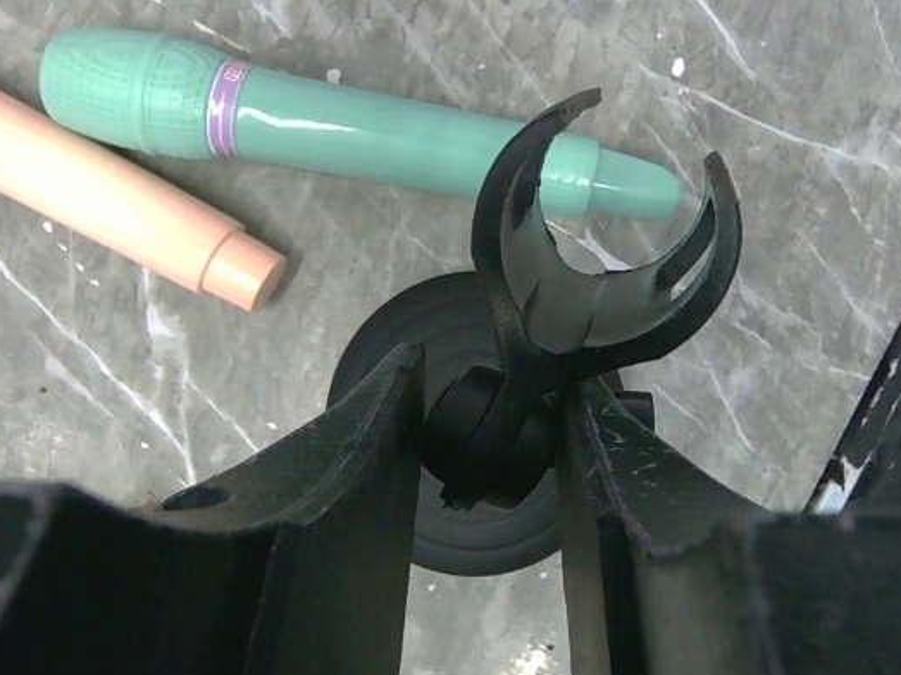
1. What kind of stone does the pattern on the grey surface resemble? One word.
Marble
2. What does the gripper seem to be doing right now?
It seems to be grasping or positioning the black stand with the C-shaped clip.
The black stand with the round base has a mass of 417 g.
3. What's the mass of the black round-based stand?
The black round-based stand has a mass of 417 g.
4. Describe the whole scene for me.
Two dark gripper fingers reach in from the bottom around the stem of a black stand with a round base and an open C-shaped clip. A teal-green microphone-shaped object and part of a peach one lie on the grey, white-streaked surface at the upper left. A dark edge with chipped, pale patches shows at the far right.
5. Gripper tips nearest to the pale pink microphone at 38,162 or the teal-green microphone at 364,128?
The teal-green microphone.
